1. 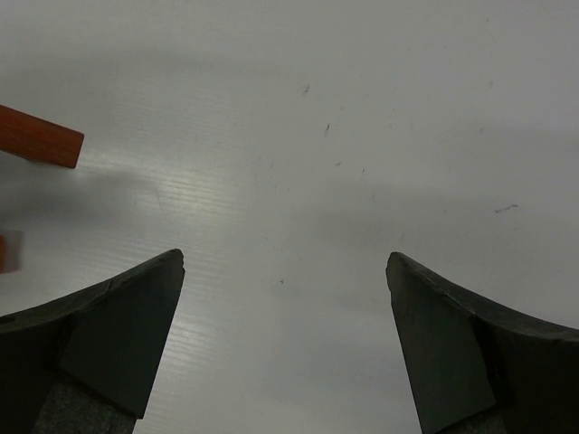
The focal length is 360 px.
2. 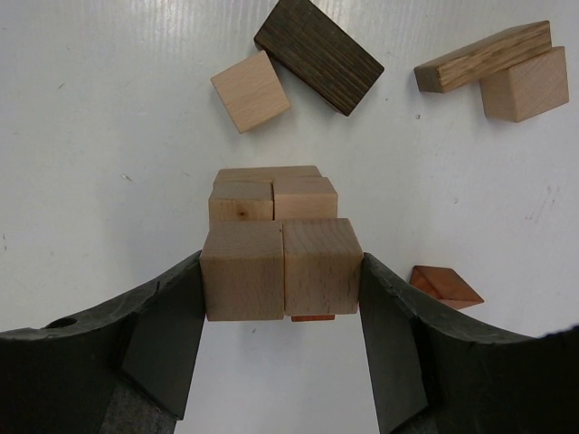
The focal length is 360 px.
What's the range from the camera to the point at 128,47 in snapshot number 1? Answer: approximately 28.8 centimeters
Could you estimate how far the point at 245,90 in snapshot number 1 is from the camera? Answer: approximately 28.3 centimeters
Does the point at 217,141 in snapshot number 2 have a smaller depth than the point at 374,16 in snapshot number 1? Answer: yep
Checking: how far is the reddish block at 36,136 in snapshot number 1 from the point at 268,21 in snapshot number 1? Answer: approximately 19.8 centimeters
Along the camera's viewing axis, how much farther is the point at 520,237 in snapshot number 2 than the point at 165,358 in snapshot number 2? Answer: approximately 15.5 centimeters
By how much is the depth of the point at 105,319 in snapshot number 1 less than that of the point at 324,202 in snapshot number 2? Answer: 7.4 centimeters
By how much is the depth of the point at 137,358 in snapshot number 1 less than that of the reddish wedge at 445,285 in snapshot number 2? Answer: 12.3 centimeters
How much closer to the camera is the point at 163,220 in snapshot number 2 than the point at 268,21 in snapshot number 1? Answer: 6.5 centimeters
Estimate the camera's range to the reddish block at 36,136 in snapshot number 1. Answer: approximately 25.9 centimeters
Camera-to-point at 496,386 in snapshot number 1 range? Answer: approximately 6.7 centimeters
